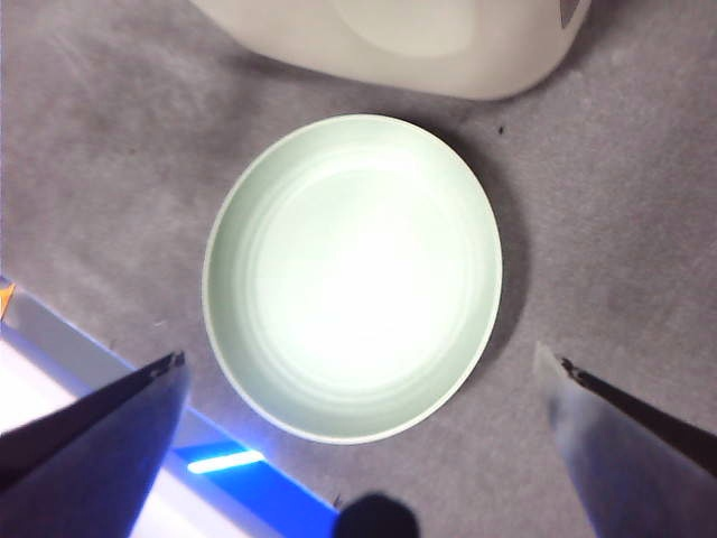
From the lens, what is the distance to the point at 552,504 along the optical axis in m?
0.270

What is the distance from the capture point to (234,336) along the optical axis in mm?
342

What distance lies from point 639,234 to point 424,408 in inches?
5.88

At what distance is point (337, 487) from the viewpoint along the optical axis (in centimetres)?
31.8

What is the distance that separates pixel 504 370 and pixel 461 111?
0.161 m

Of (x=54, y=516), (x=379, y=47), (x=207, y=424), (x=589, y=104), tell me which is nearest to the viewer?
(x=54, y=516)

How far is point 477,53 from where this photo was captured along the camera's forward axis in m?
0.247

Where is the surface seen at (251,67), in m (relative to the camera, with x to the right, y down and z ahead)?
(-0.088, -0.152, 0.386)

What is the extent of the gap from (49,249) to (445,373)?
1.201ft

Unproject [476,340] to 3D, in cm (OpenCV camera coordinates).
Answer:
(6.0, 4.0, 27.8)

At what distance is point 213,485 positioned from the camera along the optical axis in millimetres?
353

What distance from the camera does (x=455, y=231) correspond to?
30.5 cm

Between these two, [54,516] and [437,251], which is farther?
[437,251]

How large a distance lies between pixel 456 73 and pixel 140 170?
0.276 metres

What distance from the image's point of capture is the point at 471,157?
31.2 centimetres

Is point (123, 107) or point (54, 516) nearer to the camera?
point (54, 516)

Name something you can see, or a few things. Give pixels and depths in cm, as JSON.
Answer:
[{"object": "plate", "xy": [353, 275], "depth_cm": 32.7}]

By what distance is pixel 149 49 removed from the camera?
43.1 cm
